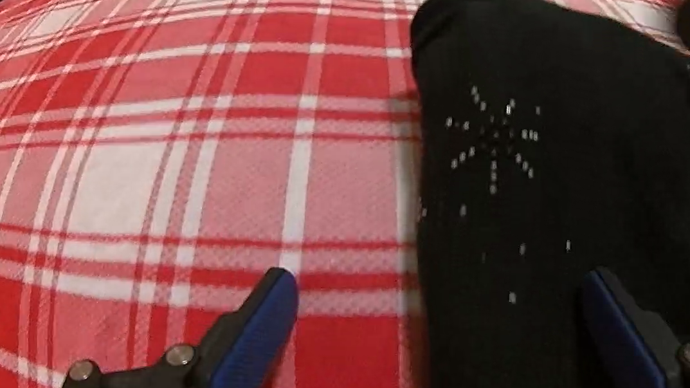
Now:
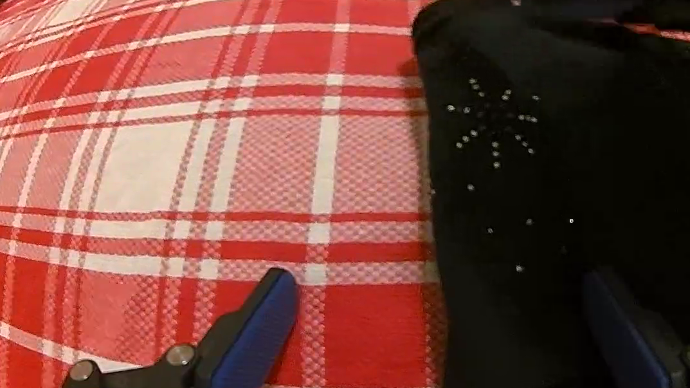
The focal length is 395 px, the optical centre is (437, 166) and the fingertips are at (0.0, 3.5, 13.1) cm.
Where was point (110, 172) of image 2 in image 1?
[84, 191]
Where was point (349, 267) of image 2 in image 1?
[321, 296]
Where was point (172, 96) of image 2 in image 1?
[147, 115]
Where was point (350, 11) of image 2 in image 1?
[326, 31]
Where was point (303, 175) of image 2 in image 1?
[274, 202]
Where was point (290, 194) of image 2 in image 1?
[262, 220]
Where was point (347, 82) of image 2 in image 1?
[321, 105]
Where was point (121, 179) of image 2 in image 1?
[95, 199]
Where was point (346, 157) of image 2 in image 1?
[319, 184]
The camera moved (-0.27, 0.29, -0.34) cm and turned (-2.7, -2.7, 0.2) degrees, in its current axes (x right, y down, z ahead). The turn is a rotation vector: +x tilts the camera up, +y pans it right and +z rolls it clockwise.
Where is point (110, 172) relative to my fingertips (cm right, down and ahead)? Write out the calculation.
In image 1: (84, 191)
Lens distortion: too large to triangulate
Depth by eye ≈ 12.9 cm
Right of the camera ≈ -14.3 cm
Down from the camera ≈ 0.2 cm
Offset = (right, down, depth) - fingertips = (-14.3, 0.2, 12.9) - (0.0, 3.5, 13.1) = (-14.3, -3.3, -0.2) cm
If I closed now, would that point be between the fingertips? no
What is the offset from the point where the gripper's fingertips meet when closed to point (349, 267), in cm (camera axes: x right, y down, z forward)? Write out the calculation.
In image 1: (321, 296)
Lens distortion: small
Corrected for the turn = (321, 296) rotated by (2.7, 2.7, -0.2) degrees = (343, 275)
Shift in y = 275 - 267 = 8 px, too small to triangulate
Depth by eye ≈ 12.5 cm
Right of the camera ≈ -2.9 cm
Down from the camera ≈ 3.3 cm
Offset = (right, down, depth) - fingertips = (-2.9, 3.3, 12.5) - (0.0, 3.5, 13.1) = (-2.9, -0.2, -0.6) cm
If I closed now, would that point be between the fingertips? maybe
